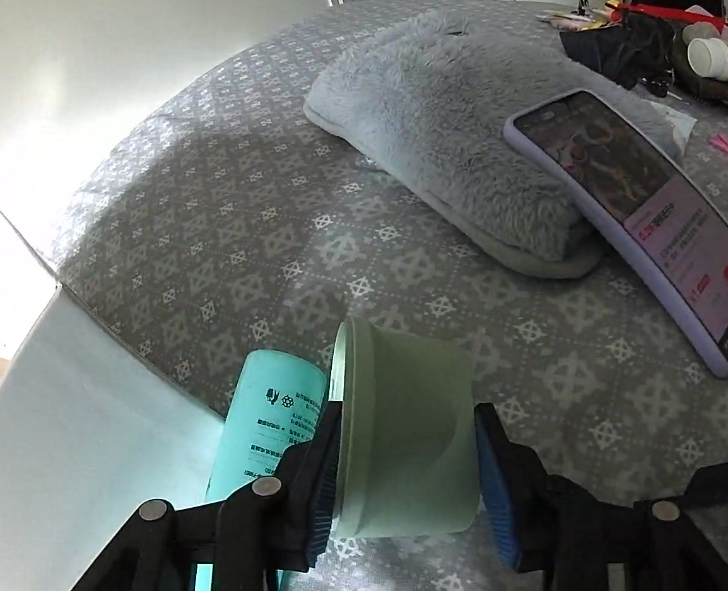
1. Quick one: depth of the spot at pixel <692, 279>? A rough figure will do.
129 millimeters
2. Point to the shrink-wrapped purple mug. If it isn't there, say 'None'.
None
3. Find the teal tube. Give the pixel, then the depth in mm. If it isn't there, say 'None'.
<269, 437>, 121 millimeters
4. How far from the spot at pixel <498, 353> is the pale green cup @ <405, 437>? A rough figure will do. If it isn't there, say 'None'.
71 millimeters
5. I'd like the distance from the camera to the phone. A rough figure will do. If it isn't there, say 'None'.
146 millimeters
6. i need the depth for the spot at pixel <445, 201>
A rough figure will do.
192 millimeters
